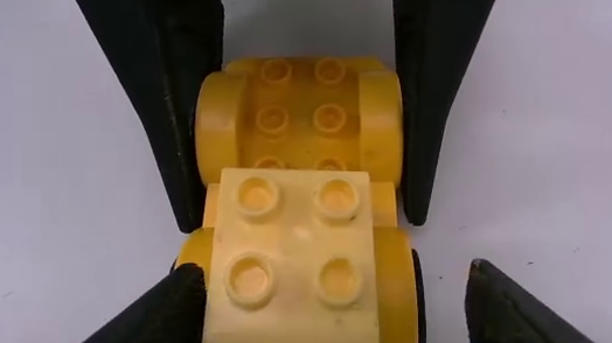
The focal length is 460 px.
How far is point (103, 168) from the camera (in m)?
0.151
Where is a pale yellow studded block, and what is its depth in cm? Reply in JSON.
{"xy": [292, 327], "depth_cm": 8.3}
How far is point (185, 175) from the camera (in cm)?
11.9
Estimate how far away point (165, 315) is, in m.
0.073
